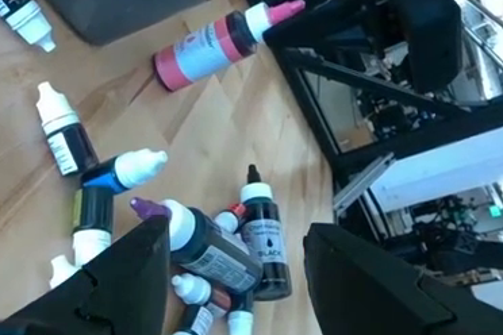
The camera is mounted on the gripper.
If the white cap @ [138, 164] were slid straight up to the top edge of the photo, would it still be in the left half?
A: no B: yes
B
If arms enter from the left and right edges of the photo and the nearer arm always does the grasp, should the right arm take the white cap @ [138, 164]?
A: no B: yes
A
